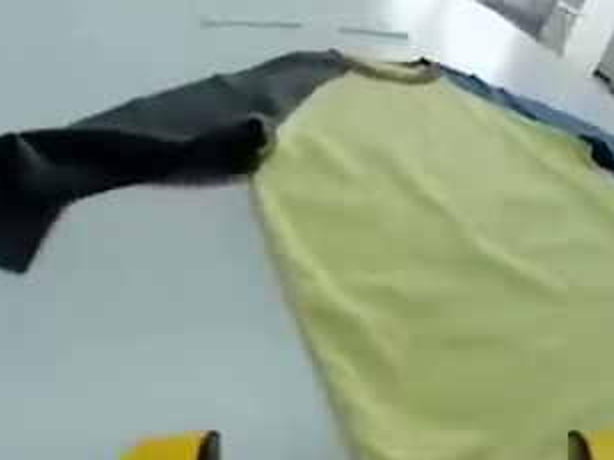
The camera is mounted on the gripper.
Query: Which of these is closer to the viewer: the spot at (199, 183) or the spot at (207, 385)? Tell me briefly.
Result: Should be the spot at (207, 385).
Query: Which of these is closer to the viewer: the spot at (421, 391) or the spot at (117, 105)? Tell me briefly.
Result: Should be the spot at (421, 391).
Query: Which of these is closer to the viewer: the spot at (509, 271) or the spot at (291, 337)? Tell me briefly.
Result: Should be the spot at (291, 337).
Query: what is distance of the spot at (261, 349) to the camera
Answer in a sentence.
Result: The camera is 7.3 inches from the spot at (261, 349).
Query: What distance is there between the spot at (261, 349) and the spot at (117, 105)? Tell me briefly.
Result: 9.7 inches
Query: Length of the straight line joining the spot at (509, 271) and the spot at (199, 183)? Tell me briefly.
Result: Looks like 7.9 inches.
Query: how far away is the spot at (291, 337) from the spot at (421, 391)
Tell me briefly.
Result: 2.5 inches
